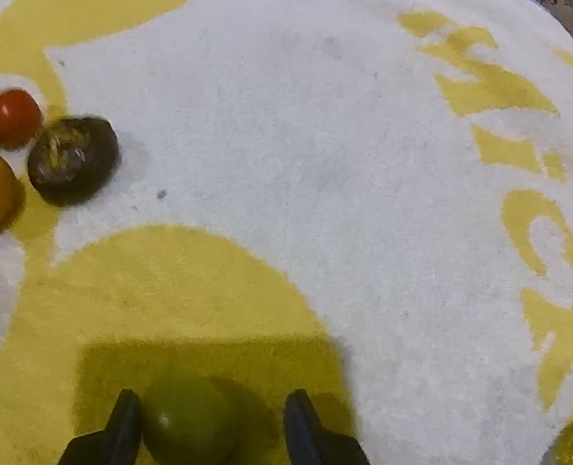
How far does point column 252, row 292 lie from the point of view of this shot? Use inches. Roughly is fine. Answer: 6in
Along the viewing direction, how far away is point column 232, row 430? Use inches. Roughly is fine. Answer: 4in
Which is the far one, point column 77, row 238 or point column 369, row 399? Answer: Point column 77, row 238
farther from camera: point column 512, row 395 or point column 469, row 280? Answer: Point column 469, row 280
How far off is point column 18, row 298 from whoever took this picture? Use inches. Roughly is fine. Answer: 5in
